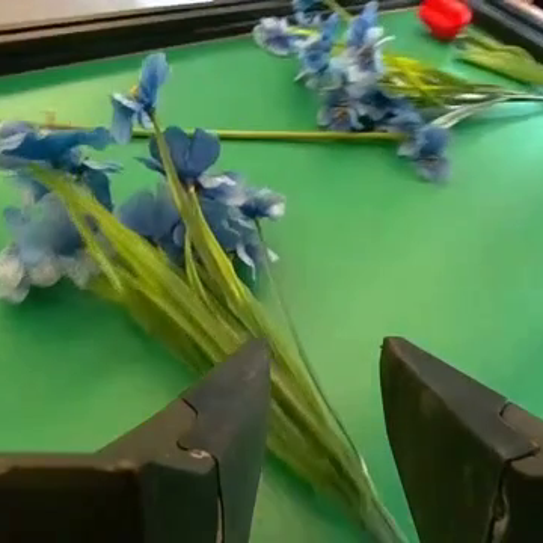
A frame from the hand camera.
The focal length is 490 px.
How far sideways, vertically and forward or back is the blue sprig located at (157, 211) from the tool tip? Left by 5.2 cm, up by 1.5 cm and forward by 8.7 cm
